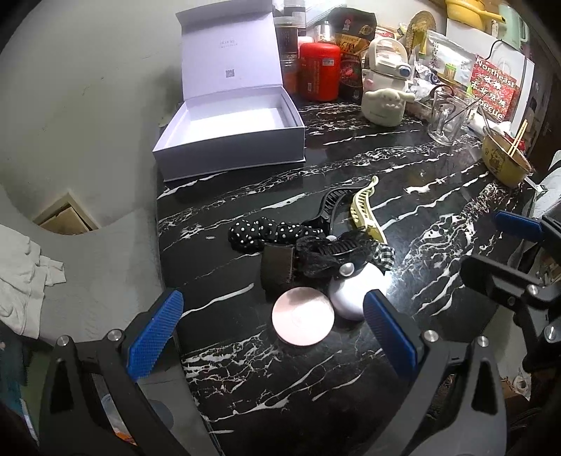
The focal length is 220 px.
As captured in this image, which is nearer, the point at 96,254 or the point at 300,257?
the point at 300,257

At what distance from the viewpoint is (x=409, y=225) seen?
229mm

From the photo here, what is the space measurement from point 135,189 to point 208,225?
60.1 centimetres

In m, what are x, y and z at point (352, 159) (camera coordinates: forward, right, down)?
(0.310, 0.124, -0.101)

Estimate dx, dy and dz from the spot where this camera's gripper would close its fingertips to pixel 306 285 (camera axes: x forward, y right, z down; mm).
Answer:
(63, 32, 22)

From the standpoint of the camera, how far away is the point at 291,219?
0.246m

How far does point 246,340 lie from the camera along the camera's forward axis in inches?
6.58

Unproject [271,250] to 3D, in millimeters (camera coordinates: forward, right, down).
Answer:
(174, -1, 21)

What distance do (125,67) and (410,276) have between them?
756mm

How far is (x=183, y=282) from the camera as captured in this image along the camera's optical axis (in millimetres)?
204

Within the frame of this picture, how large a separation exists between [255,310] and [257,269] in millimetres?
42

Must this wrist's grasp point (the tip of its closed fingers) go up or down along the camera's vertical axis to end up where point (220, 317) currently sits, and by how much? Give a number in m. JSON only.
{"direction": "down", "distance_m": 0.051}

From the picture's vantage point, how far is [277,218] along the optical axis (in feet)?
0.814

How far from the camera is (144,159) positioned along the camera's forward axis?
1.960 feet

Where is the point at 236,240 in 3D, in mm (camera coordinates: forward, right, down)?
(212, -36, 16)

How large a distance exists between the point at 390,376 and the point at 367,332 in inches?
1.97

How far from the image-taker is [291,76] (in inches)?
17.20

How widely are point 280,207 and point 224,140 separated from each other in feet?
0.391

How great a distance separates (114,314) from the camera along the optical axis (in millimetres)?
436

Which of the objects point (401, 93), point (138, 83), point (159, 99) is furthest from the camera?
point (159, 99)

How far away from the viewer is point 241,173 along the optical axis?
30.3 centimetres

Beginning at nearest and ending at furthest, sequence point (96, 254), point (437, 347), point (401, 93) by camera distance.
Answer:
point (437, 347) → point (401, 93) → point (96, 254)

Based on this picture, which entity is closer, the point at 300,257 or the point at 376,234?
the point at 300,257

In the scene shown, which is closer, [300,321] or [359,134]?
[300,321]

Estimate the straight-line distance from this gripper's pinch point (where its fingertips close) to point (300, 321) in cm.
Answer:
5.2

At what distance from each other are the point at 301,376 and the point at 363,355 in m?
0.057

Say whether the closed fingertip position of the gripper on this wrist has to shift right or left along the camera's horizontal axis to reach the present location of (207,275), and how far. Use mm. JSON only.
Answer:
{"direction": "left", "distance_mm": 67}
